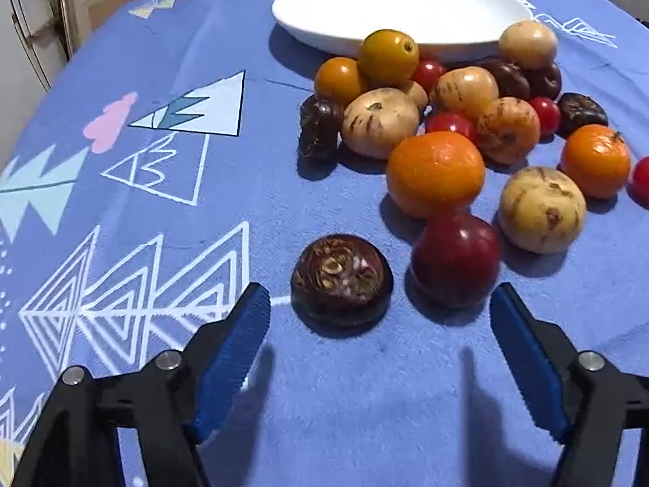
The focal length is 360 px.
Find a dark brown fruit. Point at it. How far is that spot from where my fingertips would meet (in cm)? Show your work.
Where the fingertips would meet: pixel (377, 291), depth ~ 13.1 cm
Dark brown fruit: pixel (342, 280), depth ~ 14.0 cm
Forward = object depth - fingertip depth = 14.0 - 13.1 = 0.9 cm
Right of the fingertips ~ -1.4 cm
Down from the fingertips ~ -0.2 cm
Straight-line distance = sqrt(forward**2 + right**2 + down**2) = sqrt(0.9**2 + (-1.4)**2 + (-0.2)**2) = 1.7 cm
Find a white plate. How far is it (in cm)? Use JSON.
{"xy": [456, 16], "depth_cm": 35.5}
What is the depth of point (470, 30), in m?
0.327
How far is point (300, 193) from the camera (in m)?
0.198
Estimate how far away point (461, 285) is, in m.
0.137
